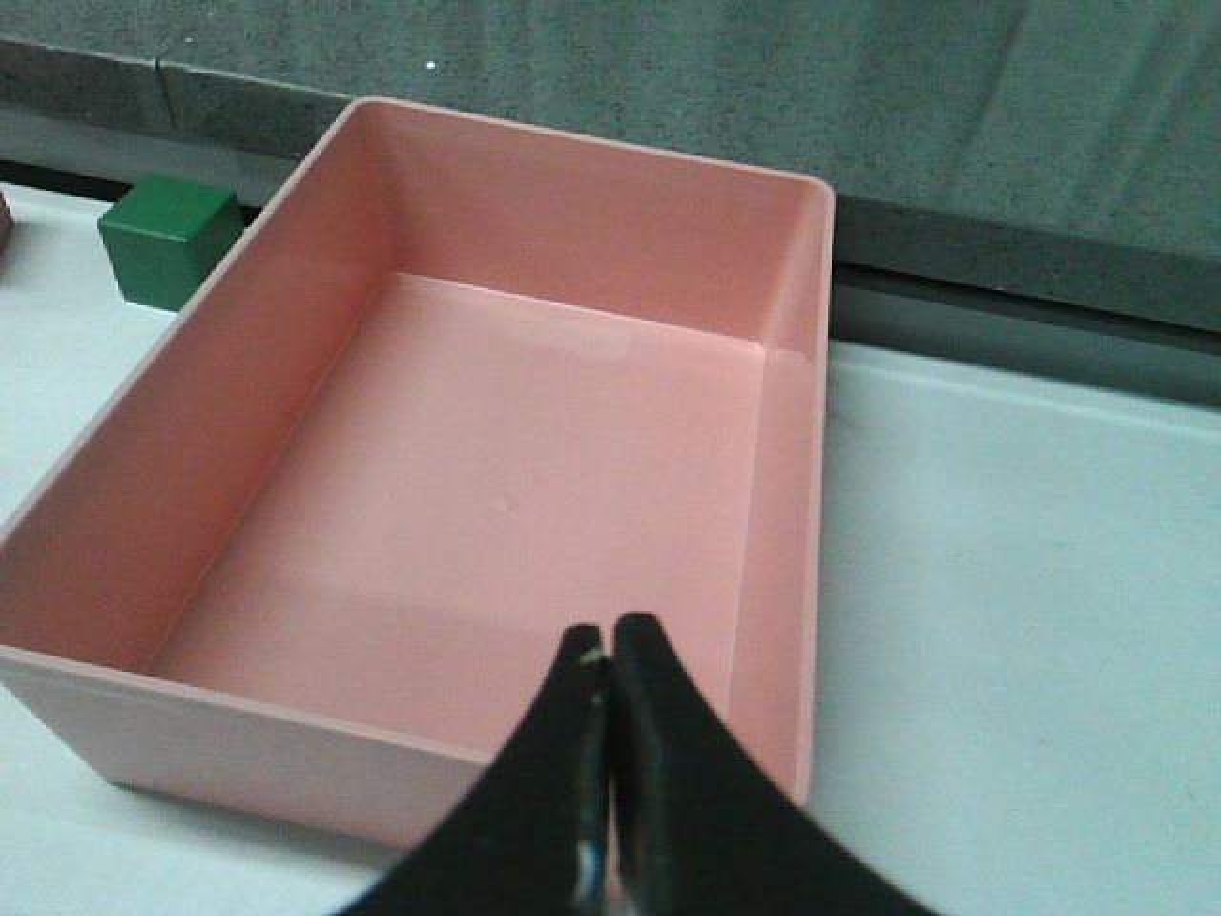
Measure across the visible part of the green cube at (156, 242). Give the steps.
Physical span ≈ 6.9 cm
Edge pixels: (121, 286), (205, 183)
Apparent span = sqrt((205 - 121)^2 + (286 - 183)^2) = 133 px
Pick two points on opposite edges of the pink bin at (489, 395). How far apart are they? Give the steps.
Physical span ≈ 24.6 cm
Edge pixels: (63, 458), (816, 489)
Apparent span = sqrt((816 - 63)^2 + (489 - 458)^2) = 754 px
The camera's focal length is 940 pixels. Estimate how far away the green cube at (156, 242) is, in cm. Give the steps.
Depth = focal length * physical span / apparent span = 940 * 6.9 / 133 = 48.8 cm
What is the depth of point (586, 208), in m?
0.484
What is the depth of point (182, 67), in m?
0.484
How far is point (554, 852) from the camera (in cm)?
6.8
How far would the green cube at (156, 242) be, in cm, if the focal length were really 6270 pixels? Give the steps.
Depth = focal length * physical span / apparent span = 6270 * 6.9 / 133 = 325.3 cm
